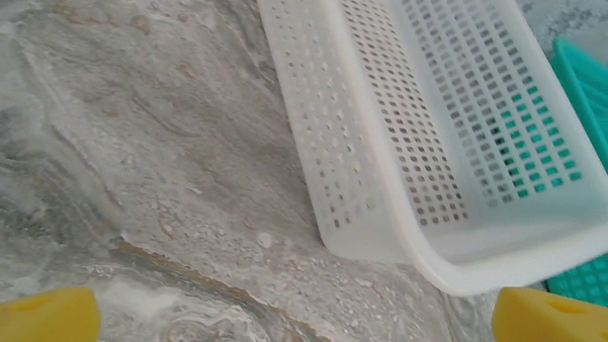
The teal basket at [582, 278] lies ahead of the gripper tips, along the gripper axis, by 0.216 meters.
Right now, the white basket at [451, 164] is 0.334 meters from the gripper tips.
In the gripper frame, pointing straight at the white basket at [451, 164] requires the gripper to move down.
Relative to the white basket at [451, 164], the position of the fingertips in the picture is lower.
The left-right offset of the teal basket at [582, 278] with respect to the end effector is 0.268 meters right.
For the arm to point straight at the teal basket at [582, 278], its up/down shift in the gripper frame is 0.184 meters down.
